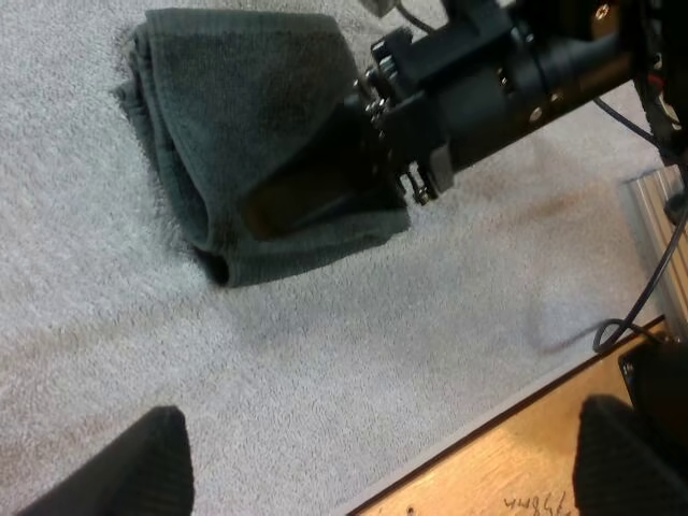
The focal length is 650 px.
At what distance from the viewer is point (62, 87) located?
33.4 cm

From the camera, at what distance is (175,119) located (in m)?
0.344

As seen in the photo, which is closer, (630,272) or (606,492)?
(606,492)

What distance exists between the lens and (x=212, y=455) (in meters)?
0.341

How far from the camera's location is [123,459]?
0.083 m

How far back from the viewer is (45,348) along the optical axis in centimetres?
30.7

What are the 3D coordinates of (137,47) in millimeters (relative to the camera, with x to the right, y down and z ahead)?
(-113, -114, 339)

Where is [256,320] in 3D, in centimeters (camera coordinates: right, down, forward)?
(-5.7, 2.9, 36.9)

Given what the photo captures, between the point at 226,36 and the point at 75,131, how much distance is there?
94 millimetres

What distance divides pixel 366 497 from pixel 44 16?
315mm

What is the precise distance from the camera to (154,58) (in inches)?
13.36

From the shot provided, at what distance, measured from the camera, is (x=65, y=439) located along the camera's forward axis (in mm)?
305

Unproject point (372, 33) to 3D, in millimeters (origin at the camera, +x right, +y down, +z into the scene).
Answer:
(11, -166, 463)

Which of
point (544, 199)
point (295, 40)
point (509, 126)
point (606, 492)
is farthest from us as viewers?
point (544, 199)

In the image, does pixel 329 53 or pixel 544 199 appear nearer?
pixel 329 53

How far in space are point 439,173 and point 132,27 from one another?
211 millimetres

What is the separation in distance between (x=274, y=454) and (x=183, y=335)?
82mm

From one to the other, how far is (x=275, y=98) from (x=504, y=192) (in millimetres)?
212

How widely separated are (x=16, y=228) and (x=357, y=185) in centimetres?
16.5

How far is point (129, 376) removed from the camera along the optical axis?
1.068 ft

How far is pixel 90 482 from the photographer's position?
77 mm

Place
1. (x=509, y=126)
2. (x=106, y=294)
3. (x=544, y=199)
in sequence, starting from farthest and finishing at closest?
(x=544, y=199), (x=106, y=294), (x=509, y=126)

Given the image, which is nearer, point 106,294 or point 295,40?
point 106,294
